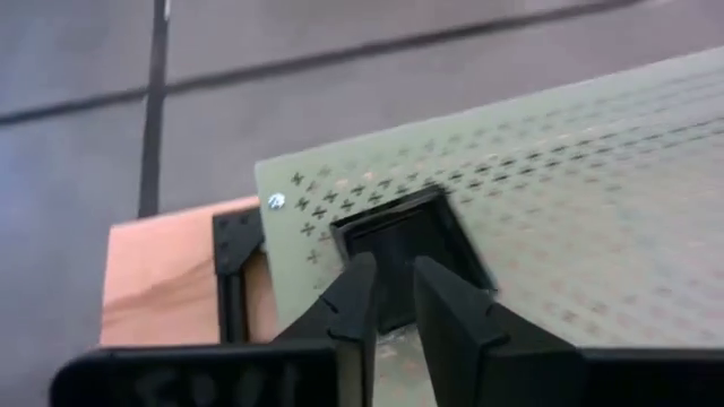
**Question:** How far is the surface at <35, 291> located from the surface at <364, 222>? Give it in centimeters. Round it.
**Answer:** 150

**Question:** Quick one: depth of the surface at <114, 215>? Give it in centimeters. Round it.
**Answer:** 131

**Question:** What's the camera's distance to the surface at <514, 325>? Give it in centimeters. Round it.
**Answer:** 7

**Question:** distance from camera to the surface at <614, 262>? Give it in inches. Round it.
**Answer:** 7

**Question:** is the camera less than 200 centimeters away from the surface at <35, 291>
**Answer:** Yes.

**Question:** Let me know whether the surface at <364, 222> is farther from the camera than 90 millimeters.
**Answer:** Yes.

